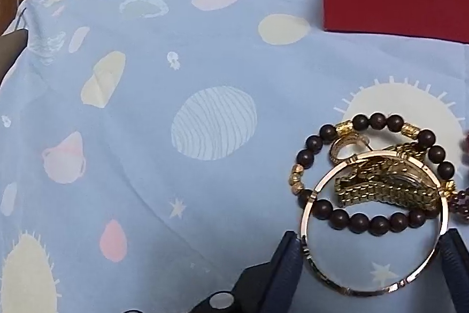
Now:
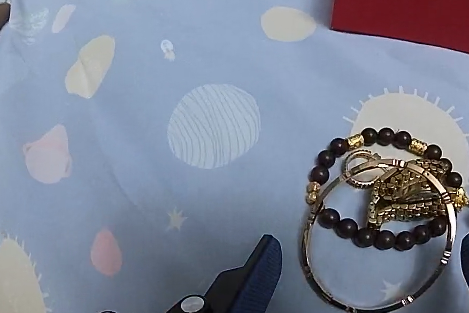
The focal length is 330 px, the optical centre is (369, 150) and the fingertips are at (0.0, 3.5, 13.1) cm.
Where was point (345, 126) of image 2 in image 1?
[336, 116]
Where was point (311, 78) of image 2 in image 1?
[304, 75]
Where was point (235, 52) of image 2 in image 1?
[234, 58]
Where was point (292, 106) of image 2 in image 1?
[285, 101]
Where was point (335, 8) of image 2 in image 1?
[326, 9]
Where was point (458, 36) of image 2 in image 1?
[451, 27]
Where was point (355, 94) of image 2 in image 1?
[346, 86]
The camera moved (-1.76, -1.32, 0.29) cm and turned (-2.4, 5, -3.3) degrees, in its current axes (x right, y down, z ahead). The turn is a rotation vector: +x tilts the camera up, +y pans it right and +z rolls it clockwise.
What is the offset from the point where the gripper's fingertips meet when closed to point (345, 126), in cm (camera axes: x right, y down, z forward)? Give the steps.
Match in image 1: (336, 116)
Lens distortion: small
With the camera's turn undone = (336, 116) rotated by (2.4, -5, 3.3) degrees = (309, 99)
Parallax in x = 309 - 345 = -36 px
Pixels from centre = 309 - 369 = -60 px
Depth = (focal length × move right - pixels from centre × move ahead) / parallax = (330 × (-1.76) - (-60) × 0.29) / (-36) = (-580.8 - (-17.4)) / (-36) = -563.4 / (-36) = 15.6 cm
Right of the camera = (x - centre x) × depth / focal length = (345 - 369) × 15.6 / 330 = -1.1 cm
Down from the camera = (y - centre y) × depth / focal length = (126 - 150) × 15.6 / 330 = -1.1 cm
From the fingertips = (right, down, depth) - fingertips = (-1.1, -1.1, 15.6) - (0.0, 3.5, 13.1) = (-1.1, -4.6, 2.5) cm
Between the fingers? no
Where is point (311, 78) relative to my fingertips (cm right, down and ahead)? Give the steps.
Match in image 1: (304, 75)
Lens distortion: small
With the camera's turn undone = (304, 75) rotated by (2.4, -5, 3.3) degrees = (278, 54)
Parallax in x = 278 - 311 = -33 px
Pixels from centre = 278 - 369 = -91 px
Depth = (focal length × move right - pixels from centre × move ahead) / parallax = (330 × (-1.76) - (-91) × 0.29) / (-33) = (-580.8 - (-26.39)) / (-33) = -554.41 / (-33) = 16.8 cm
Right of the camera = (x - centre x) × depth / focal length = (311 - 369) × 16.8 / 330 = -3.0 cm
Down from the camera = (y - centre y) × depth / focal length = (78 - 150) × 16.8 / 330 = -3.7 cm
From the fingertips = (right, down, depth) - fingertips = (-3.0, -3.7, 16.8) - (0.0, 3.5, 13.1) = (-3.0, -7.2, 3.7) cm
Between the fingers? no
